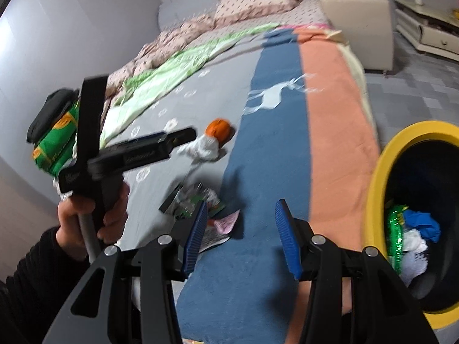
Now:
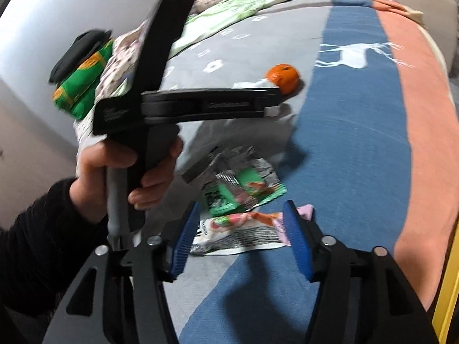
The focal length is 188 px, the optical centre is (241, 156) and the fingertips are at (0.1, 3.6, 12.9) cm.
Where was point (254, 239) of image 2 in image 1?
[209, 239]
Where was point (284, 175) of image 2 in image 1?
[222, 196]
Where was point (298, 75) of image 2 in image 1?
[228, 125]
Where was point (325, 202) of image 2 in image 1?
[248, 207]
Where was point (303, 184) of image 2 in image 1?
[234, 199]
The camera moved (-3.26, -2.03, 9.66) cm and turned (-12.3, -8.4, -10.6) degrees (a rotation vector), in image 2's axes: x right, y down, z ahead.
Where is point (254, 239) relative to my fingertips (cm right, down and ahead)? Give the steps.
Match in image 1: (209, 239)
Lens distortion: small
With the camera's turn undone = (209, 239) rotated by (12.3, 8.4, 10.6) degrees = (228, 189)
Parallax in y = 189 - 239 = -50 px
Pixels from centre = 189 - 156 = 33 px
Depth = (focal length * move down - pixels from centre * move ahead) / parallax = (188 * (-2.03) - 33 * 9.66) / (-50) = (-381.64 - 318.78) / (-50) = -700.42 / (-50) = 14.0 cm
Right of the camera ≈ 1.0 cm
Down from the camera ≈ 6.6 cm
From the fingertips = (right, down, depth) - fingertips = (1.0, 6.6, 14.0) - (0.1, 3.6, 12.9) = (0.9, 3.0, 1.1) cm
Between the fingers? no
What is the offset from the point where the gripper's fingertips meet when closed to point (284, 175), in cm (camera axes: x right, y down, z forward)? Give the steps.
Match in image 1: (222, 196)
Lens distortion: small
With the camera's turn undone = (222, 196) rotated by (12.3, 8.4, 10.6) degrees = (247, 154)
Parallax in x = 247 - 284 = -37 px
Pixels from centre = 247 - 241 = 6 px
Depth = (focal length * move right - pixels from centre * move ahead) / parallax = (188 * (-3.26) - 6 * 9.66) / (-37) = (-612.88 - 57.96) / (-37) = -670.84 / (-37) = 18.1 cm
Right of the camera = (x - centre x) * depth / focal length = (284 - 241) * 18.1 / 188 = 4.1 cm
Down from the camera = (y - centre y) * depth / focal length = (175 - 156) * 18.1 / 188 = 1.8 cm
From the fingertips = (right, down, depth) - fingertips = (4.1, 1.8, 18.1) - (0.1, 3.6, 12.9) = (4.0, -1.8, 5.2) cm
Between the fingers? no
